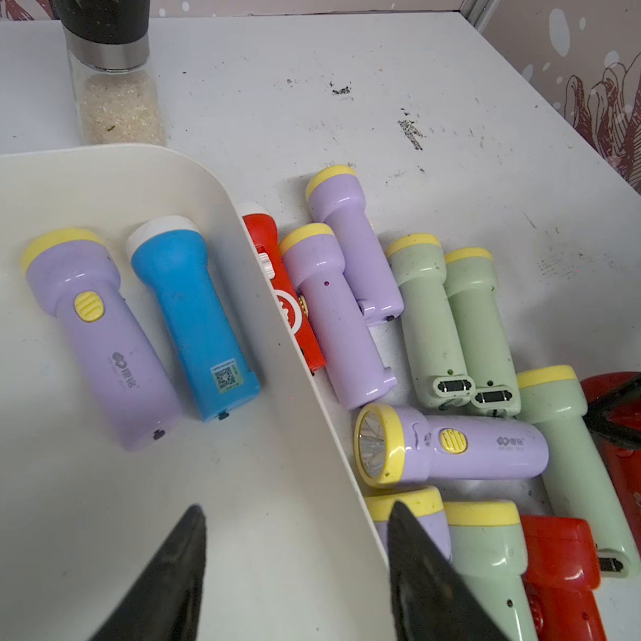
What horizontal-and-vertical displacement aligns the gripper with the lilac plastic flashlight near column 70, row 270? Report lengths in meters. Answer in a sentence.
The alignment correction needed for the lilac plastic flashlight near column 70, row 270 in the end effector's frame is 0.122 m to the left and 0.019 m up.
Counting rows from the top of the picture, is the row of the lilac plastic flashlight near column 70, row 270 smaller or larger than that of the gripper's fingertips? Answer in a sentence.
The row number is smaller for the lilac plastic flashlight near column 70, row 270.
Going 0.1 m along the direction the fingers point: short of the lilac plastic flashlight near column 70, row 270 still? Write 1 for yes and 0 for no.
1
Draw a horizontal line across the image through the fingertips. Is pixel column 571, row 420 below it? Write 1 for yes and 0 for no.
0.
